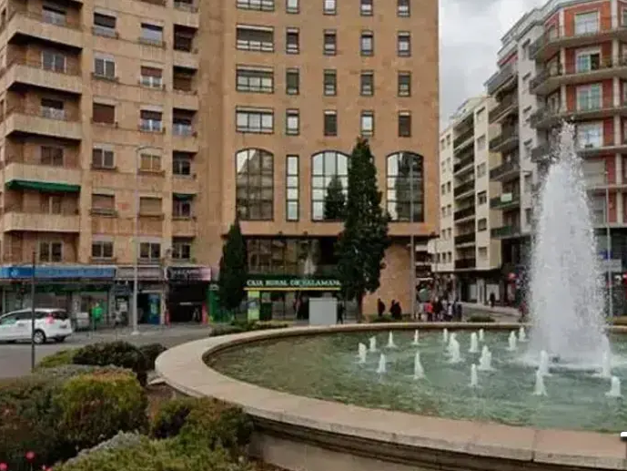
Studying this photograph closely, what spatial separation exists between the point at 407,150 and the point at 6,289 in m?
29.1

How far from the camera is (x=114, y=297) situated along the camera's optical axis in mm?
47960

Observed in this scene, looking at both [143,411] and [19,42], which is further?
[19,42]

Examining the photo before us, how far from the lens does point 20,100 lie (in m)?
46.3

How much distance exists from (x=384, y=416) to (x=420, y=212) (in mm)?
46756

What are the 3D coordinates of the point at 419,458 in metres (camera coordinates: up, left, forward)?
(-1.87, -0.88, 5.97)

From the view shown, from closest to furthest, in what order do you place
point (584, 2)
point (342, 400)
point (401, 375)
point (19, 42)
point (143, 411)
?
point (143, 411), point (342, 400), point (401, 375), point (19, 42), point (584, 2)

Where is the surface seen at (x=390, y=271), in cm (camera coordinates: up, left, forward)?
(-262, -572, 5270)

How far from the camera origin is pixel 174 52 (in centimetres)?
5166

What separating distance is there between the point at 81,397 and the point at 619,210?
5355 cm

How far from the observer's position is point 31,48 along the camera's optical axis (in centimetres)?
4629

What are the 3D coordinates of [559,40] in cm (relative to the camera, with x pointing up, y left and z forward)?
(1564, -1974, 5697)

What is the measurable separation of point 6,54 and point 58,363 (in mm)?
39498

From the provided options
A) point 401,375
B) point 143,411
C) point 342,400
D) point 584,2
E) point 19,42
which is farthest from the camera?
point 584,2

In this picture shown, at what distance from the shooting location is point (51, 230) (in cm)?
4600

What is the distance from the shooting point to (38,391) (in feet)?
27.6

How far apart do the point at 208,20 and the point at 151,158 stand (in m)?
11.6

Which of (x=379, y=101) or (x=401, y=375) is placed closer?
(x=401, y=375)

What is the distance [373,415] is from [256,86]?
4762 centimetres

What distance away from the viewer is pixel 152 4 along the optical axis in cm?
5089

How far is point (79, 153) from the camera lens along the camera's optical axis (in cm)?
4759

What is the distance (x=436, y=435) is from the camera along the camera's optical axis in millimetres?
5906

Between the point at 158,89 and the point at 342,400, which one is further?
the point at 158,89
